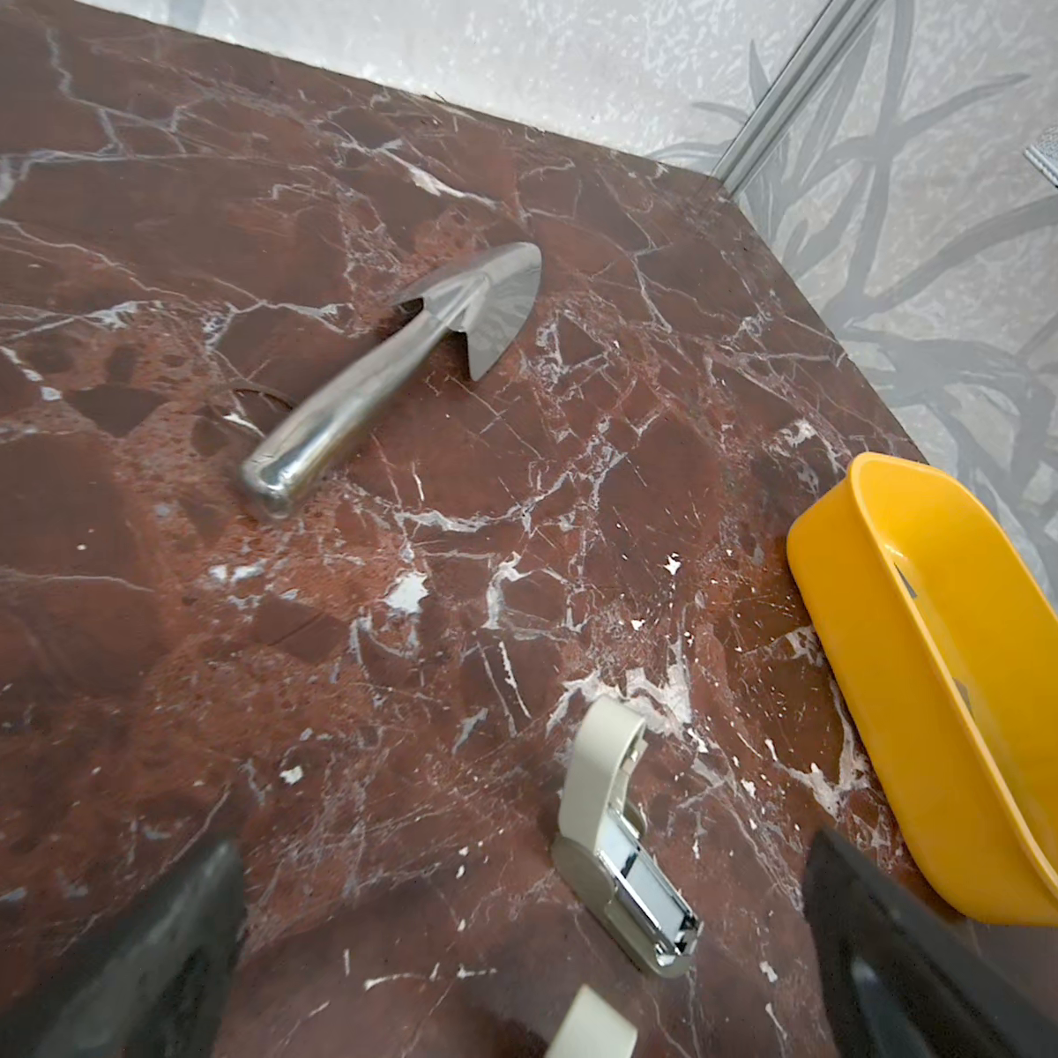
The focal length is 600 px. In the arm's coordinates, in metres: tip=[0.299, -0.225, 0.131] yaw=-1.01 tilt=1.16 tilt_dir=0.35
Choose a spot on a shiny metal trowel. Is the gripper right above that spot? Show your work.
Shiny metal trowel: pixel (475, 299)
Where the gripper would land: (341, 936)
Error right in the picture ~ 0.016 m
Error up in the picture ~ 0.271 m
Picture right, in the arm's axes = (cos(yaw), sin(yaw)) = (cos(-1.01), sin(-1.01)) = (0.532, -0.847)
Picture up, in the arm's axes = (-sin(yaw), cos(yaw)) = (0.847, 0.532)
Move = error right * picture right + error up * picture up = 0.016 * (0.532, -0.847) + 0.271 * (0.847, 0.532) = (0.238, 0.131) m
Target = tip + move = (0.299, -0.225) + (0.238, 0.131) = (0.537, -0.094) m
Distance to move = sqrt(0.238**2 + 0.131**2) = 0.272 m
Lined up (within 0.02 m)? 0.272 >= 0.02, so no
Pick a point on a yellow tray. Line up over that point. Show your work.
Yellow tray: pixel (1039, 736)
Where the gripper would land: (341, 936)
Error right in the picture ~ 0.414 m
Error up in the picture ~ 0.108 m
Picture right, in the arm's axes = (cos(yaw), sin(yaw)) = (cos(-1.01), sin(-1.01)) = (0.532, -0.847)
Picture up, in the arm's axes = (-sin(yaw), cos(yaw)) = (0.847, 0.532)
Move = error right * picture right + error up * picture up = 0.414 * (0.532, -0.847) + 0.108 * (0.847, 0.532) = (0.312, -0.293) m
Target = tip + move = (0.299, -0.225) + (0.312, -0.293) = (0.611, -0.518) m
Distance to move = sqrt(0.312**2 + (-0.293)**2) = 0.428 m
Lined up already (within 0.02 m)? 0.428 >= 0.02, so no
